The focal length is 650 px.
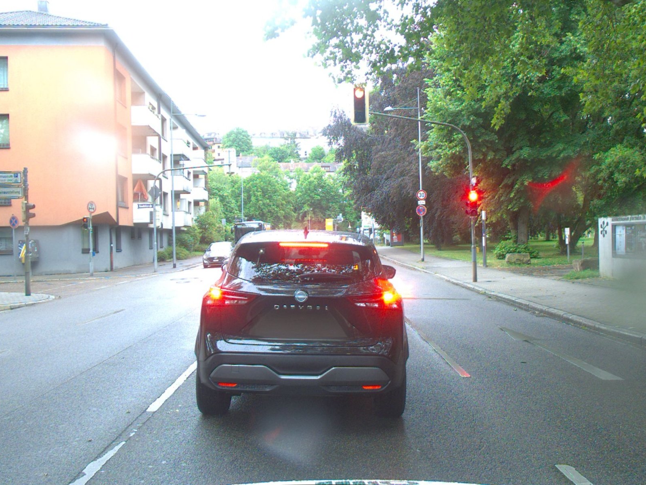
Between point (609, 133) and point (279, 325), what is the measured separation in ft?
95.6

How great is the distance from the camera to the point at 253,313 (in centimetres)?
514

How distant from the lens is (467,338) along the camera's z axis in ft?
34.1

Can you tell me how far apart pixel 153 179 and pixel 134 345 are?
3485cm

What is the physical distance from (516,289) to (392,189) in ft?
103

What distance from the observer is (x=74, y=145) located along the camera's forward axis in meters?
33.4

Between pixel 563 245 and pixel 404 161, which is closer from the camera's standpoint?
pixel 563 245

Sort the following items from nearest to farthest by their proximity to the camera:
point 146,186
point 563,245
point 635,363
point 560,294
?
point 635,363, point 560,294, point 563,245, point 146,186

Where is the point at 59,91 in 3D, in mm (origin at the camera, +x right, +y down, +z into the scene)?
(-13385, -7315, 33362)

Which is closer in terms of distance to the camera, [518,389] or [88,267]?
[518,389]

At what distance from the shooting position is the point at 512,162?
3281 cm

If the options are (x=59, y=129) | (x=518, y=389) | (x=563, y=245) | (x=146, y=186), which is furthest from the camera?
(x=146, y=186)

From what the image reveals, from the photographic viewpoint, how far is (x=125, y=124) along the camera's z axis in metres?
37.4

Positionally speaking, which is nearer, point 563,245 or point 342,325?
point 342,325

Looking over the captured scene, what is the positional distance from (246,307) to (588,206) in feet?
103

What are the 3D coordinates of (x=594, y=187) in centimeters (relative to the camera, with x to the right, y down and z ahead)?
(1335, -258, 3186)

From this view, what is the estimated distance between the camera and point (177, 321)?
1247 centimetres

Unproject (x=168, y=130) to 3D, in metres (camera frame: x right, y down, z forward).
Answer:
(-12.20, -8.41, 51.71)

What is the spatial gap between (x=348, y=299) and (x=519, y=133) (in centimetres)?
3006

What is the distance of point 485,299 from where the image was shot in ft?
56.9

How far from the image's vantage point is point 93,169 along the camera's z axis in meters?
33.5

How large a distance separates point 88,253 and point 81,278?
3071mm

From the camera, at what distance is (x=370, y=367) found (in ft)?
16.4
